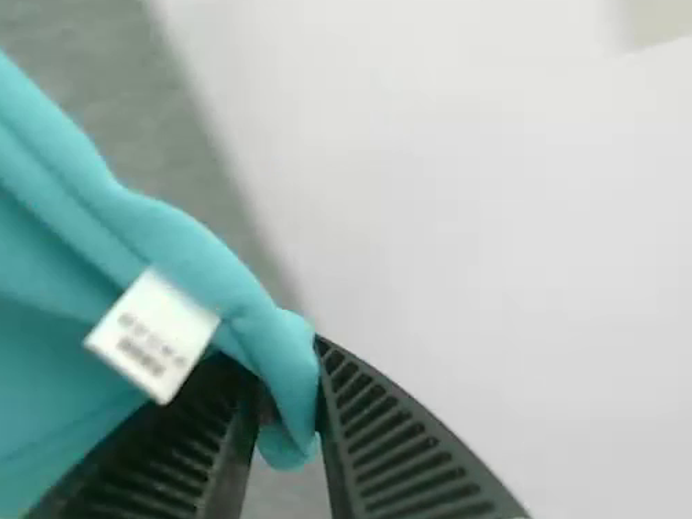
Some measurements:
Looking through the camera, pixel x=442, y=293 is about 56.6 cm away.
Looking through the camera, the white wall at x=505, y=189 is about 49.9 cm away.
Looking through the camera, pixel x=406, y=212 is about 54.2 cm away.
Looking through the camera, pixel x=178, y=168 is about 50.4 cm away.
